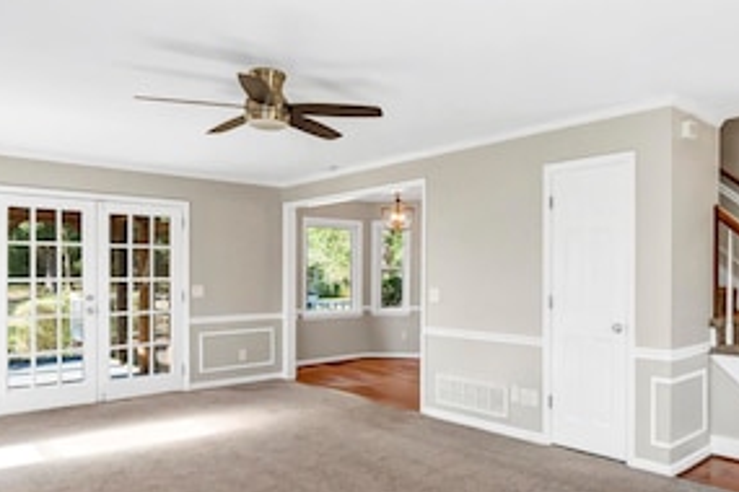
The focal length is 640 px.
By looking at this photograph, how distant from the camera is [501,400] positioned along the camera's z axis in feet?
16.6

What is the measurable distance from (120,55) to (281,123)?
2.94 feet

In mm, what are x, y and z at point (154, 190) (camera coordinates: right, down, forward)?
(-2167, -535, 7267)

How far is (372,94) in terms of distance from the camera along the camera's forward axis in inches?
167

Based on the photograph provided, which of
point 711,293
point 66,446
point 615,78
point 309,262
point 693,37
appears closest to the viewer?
point 693,37

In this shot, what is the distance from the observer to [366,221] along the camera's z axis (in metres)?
9.93

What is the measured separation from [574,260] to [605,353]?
2.36 ft

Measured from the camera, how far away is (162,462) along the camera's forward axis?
4.58 meters

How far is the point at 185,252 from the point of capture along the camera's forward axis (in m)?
7.45

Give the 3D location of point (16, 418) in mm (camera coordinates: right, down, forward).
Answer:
(-3079, 1596, 6204)

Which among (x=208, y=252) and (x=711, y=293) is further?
(x=208, y=252)

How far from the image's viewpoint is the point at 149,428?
5.63 meters

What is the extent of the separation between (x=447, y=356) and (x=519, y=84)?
2638 mm

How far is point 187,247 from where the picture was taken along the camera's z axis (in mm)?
7465

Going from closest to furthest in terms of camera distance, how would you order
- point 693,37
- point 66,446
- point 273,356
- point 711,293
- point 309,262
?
point 693,37, point 711,293, point 66,446, point 273,356, point 309,262

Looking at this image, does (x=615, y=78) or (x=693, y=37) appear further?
(x=615, y=78)

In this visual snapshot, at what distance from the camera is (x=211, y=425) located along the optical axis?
222 inches

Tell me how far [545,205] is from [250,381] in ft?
14.8

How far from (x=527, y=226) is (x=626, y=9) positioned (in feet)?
7.60

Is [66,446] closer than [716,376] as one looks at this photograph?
No

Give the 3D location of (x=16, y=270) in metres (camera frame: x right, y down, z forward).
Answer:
(-3.16, 0.28, 6.50)

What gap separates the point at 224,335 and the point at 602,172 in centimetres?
494

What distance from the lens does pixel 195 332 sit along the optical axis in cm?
751
